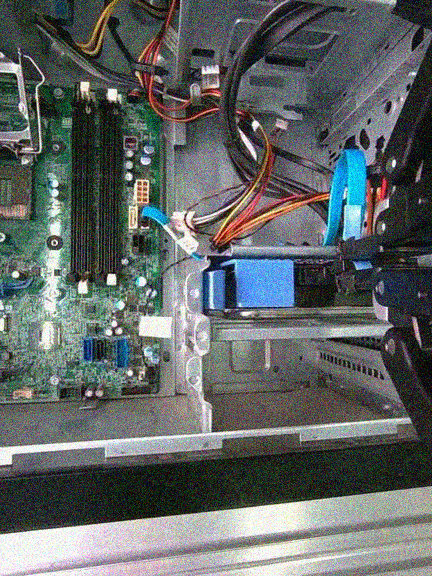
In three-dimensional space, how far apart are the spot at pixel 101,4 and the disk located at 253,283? Roughly 30.4cm.
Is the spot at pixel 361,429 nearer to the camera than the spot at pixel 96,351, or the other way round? The spot at pixel 361,429 is closer to the camera.
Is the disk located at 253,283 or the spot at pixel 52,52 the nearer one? The disk located at 253,283 is closer to the camera.
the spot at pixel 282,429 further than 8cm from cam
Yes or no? Yes.
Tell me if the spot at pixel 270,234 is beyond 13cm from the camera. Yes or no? Yes.
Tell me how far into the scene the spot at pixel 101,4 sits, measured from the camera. It's about 30.2cm away.
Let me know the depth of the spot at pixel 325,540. Approximately 32.5cm.
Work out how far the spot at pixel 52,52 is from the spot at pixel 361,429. I'd say 35.7cm.
